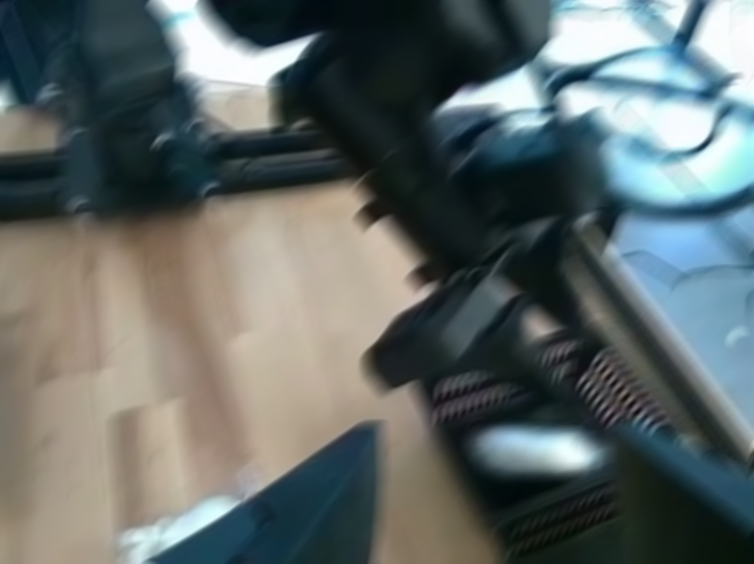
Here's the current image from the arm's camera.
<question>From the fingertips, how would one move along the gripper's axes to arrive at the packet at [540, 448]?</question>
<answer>4.7cm to the right; 14.4cm down; 24.1cm forward</answer>
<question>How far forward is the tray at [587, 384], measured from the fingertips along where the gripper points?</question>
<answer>~33.7cm</answer>
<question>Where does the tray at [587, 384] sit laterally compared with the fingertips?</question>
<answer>9.7cm to the right</answer>
